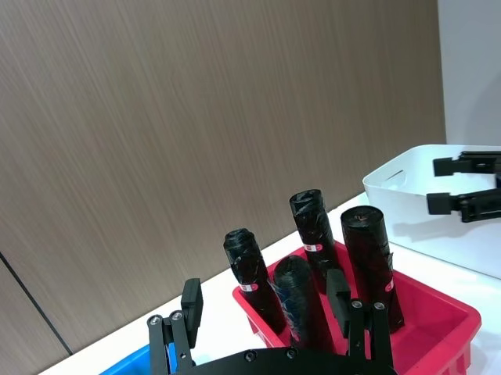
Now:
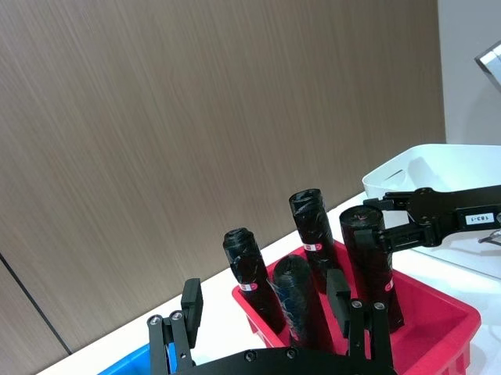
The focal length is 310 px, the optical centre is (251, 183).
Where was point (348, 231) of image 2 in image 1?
[349, 232]
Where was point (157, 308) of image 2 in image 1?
[158, 308]
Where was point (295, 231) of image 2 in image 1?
[295, 232]
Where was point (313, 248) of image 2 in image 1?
[313, 248]
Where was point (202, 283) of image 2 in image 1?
[202, 283]
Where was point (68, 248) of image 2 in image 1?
[69, 249]
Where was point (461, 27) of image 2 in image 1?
[461, 28]
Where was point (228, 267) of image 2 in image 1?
[228, 268]
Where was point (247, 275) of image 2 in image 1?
[248, 275]
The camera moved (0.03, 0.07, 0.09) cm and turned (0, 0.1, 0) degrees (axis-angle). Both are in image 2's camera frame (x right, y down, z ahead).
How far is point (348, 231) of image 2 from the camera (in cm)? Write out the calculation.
In image 1: (349, 232)
Lens distortion: small
Without the rotation = (349, 232) rotated by (0, -0.1, 0) degrees = (348, 232)
Parallax in y = 232 - 231 = 1 px, too small to triangulate
Depth by eye ~ 33.9 cm
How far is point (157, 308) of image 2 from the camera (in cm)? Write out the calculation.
In image 1: (158, 308)
Lens distortion: small
Without the rotation = (158, 308) rotated by (0, -0.1, 0) degrees = (157, 308)
Parallax in x = 157 - 157 = 0 px, too small to triangulate
Depth by eye ~ 57.2 cm
